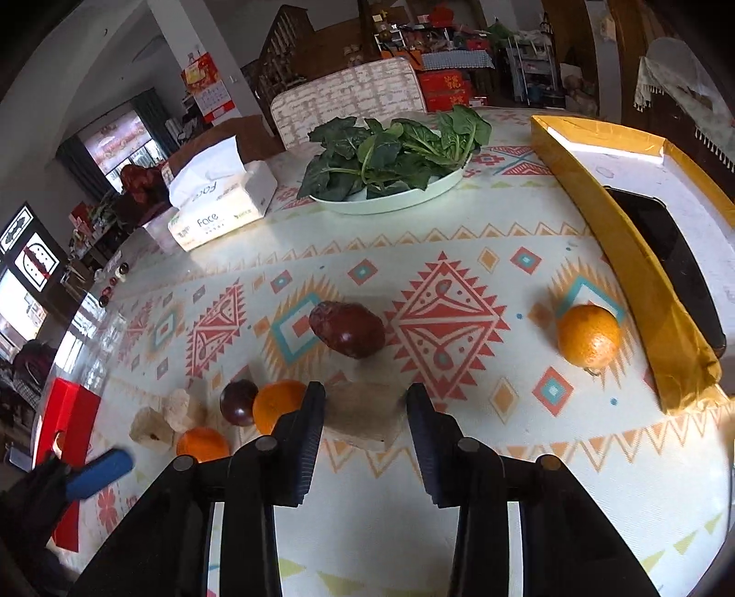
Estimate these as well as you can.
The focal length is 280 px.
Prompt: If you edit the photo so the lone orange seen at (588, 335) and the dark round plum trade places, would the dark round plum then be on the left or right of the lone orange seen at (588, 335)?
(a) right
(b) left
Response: a

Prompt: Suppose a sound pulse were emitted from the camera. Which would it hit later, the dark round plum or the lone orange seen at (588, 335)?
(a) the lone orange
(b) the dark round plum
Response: b

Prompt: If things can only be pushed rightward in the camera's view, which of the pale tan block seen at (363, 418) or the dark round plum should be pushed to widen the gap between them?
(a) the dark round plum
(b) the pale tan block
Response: b

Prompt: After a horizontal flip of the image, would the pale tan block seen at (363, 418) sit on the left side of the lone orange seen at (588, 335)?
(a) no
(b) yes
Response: a

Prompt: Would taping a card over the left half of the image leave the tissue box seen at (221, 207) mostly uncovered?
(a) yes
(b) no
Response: b

